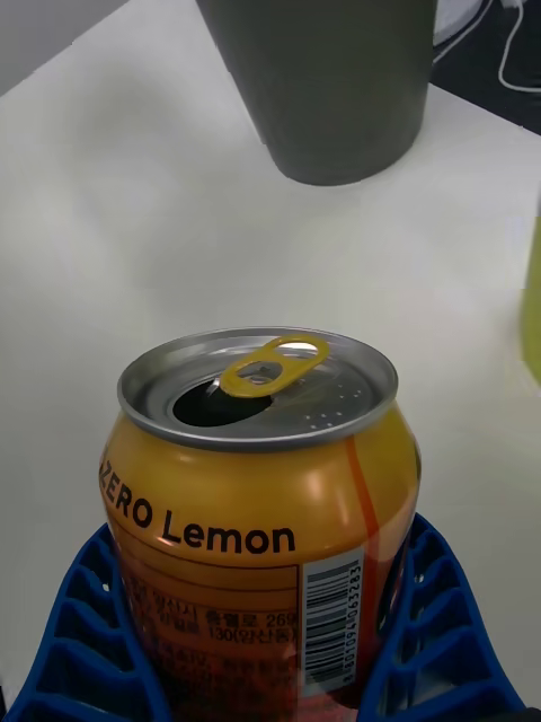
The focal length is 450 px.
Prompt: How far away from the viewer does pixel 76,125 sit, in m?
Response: ~0.640 metres

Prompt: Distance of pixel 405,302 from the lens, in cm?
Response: ~35.4 centimetres

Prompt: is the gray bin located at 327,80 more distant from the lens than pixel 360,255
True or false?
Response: false

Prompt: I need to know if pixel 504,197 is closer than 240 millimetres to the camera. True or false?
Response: false

